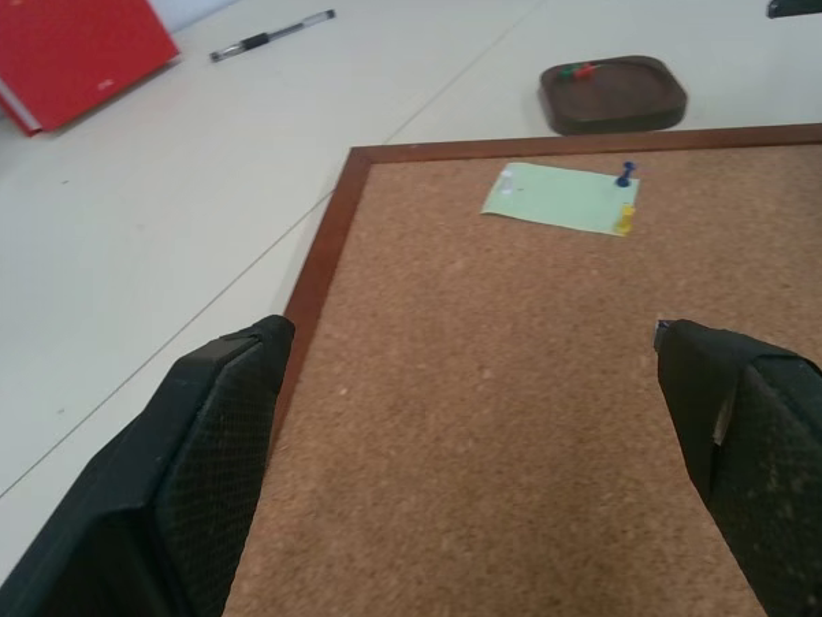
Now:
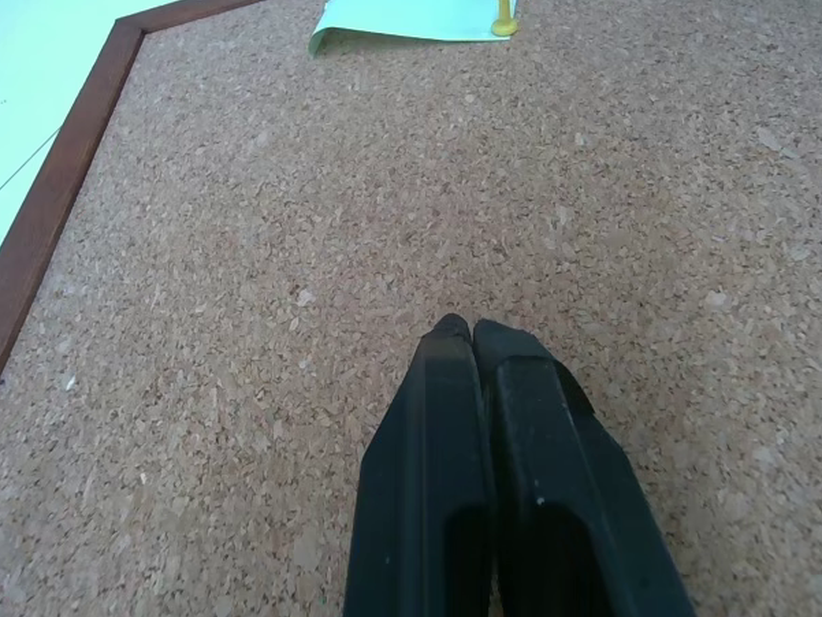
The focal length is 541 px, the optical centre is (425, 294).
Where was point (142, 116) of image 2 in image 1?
[374, 228]
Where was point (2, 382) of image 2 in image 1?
[300, 381]
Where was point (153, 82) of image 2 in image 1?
[380, 204]
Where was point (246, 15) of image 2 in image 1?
[445, 169]
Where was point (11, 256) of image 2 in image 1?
[296, 304]
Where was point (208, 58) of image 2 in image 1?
[419, 195]
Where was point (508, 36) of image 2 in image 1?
[624, 234]
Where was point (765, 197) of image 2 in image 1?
hidden
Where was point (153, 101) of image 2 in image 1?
[381, 218]
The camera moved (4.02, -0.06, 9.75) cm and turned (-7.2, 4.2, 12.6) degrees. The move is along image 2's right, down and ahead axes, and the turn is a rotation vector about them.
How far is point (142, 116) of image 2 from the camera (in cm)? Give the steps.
Match in image 1: (374, 228)
Lens distortion: small
Without the rotation = (374, 228) rotated by (7.2, -4.2, -12.6) degrees = (311, 175)
Disparity in x = 311 - 142 = 169 px
Pixels from centre = 311 - 425 = -114 px
Depth = (focal length * move right - pixels from centre * move ahead) / disparity = (541 * 4.02 - (-114) * 9.75) / 169 = (2174.82 - (-1111.5)) / 169 = 3286.32 / 169 = 19.4 cm
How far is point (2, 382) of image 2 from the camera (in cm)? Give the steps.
Match in image 1: (300, 381)
Lens distortion: too large to triangulate
Depth ≈ 13.1 cm
